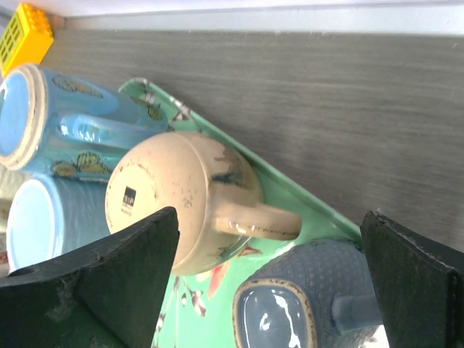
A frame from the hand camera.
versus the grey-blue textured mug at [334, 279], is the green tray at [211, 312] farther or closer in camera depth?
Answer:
farther
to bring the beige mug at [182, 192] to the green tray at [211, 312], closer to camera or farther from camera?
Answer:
farther
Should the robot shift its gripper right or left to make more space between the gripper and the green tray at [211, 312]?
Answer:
right
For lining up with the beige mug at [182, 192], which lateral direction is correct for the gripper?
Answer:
left
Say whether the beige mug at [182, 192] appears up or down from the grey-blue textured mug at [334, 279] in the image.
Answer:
up
